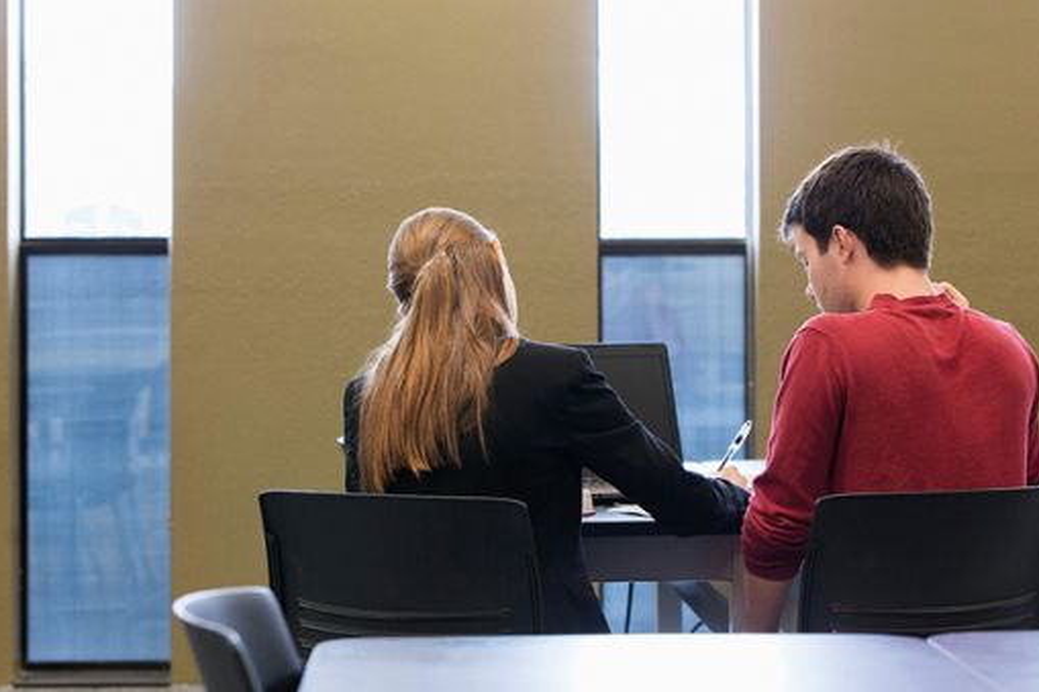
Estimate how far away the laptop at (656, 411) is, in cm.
331.2
